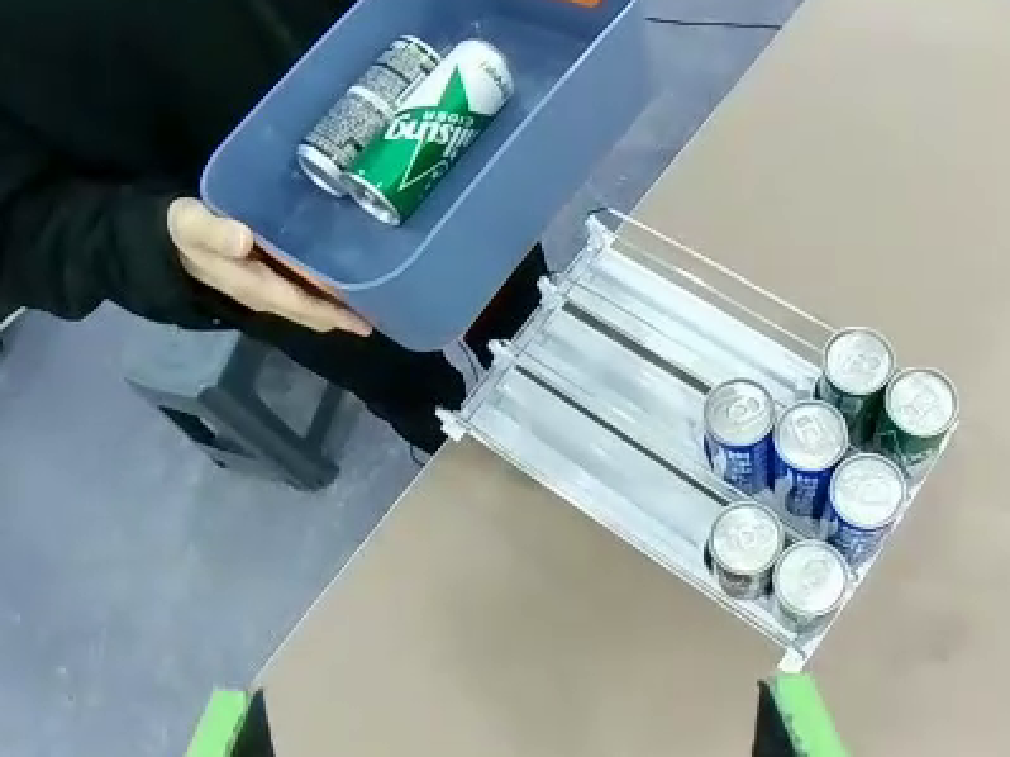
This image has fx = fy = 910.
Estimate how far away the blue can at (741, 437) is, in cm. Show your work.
Actual size ≈ 4.6 cm
Edge pixels: (704, 437), (770, 437)
Size in the image = 770 - 704 = 66 px
Distance = focal length * actual size / size in the image = 910 * 4.6 / 66 = 63.4 cm
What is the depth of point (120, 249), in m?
0.596
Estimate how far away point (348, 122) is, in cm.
58.9
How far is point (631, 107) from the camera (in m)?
0.586
